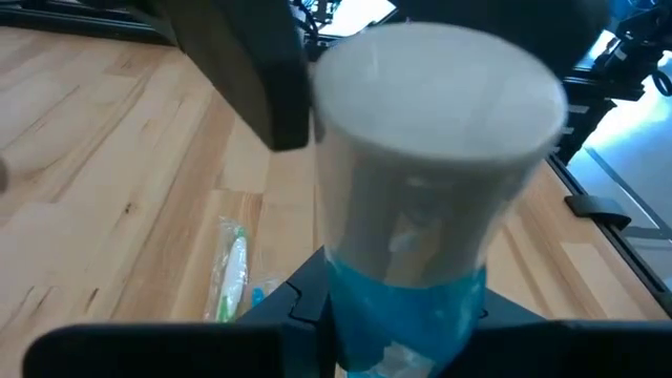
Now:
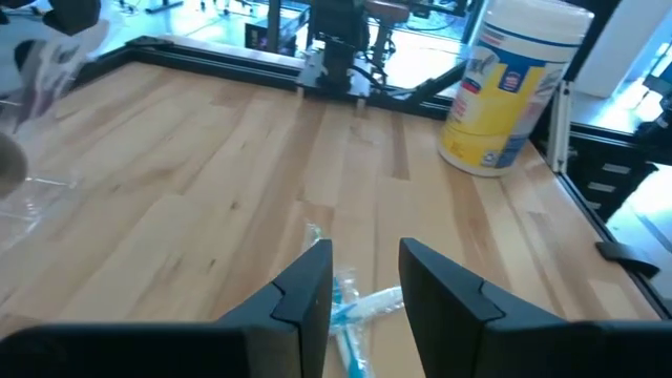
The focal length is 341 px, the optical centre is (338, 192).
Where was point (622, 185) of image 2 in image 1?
[581, 126]
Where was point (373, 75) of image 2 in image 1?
[310, 23]
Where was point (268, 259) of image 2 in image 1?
[174, 276]
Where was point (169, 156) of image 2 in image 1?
[40, 150]
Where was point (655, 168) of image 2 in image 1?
[614, 104]
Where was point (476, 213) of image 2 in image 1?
hidden
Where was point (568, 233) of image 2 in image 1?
[535, 189]
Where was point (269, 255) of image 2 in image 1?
[175, 269]
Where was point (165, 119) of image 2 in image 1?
[37, 99]
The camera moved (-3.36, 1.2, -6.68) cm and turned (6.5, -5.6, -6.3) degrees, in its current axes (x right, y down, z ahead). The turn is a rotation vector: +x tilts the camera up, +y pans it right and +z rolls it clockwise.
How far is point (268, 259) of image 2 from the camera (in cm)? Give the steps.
In image 1: (174, 276)
Lens distortion: small
Without the rotation = (174, 276) rotated by (-6.5, 5.6, 6.3) degrees = (199, 297)
Disparity in x = 199 - 268 = -69 px
Pixels from centre = 199 - 338 = -139 px
Depth = (focal length × move right - pixels from centre × move ahead) / disparity = (341 × (-3.36) - (-139) × (-6.68)) / (-69) = (-1145.76 - 928.52) / (-69) = -2074.28 / (-69) = 30.1 cm
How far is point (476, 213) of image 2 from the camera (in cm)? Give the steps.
In image 1: hidden, so can't triangulate
Depth by eye ≈ 39.7 cm
